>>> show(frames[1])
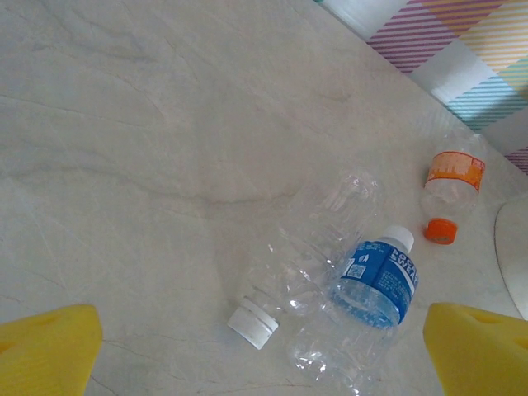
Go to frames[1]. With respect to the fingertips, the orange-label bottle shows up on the right side of the frame.
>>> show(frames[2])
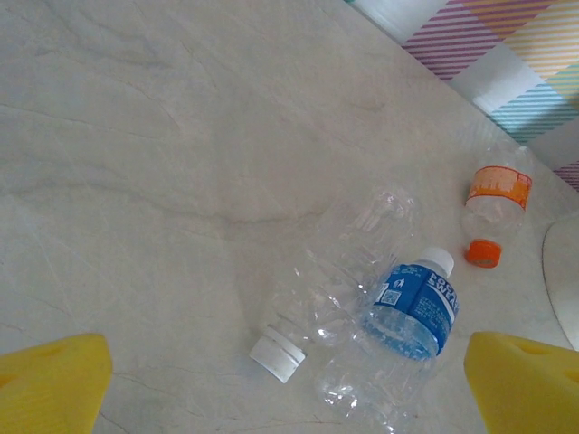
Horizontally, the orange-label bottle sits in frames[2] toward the right.
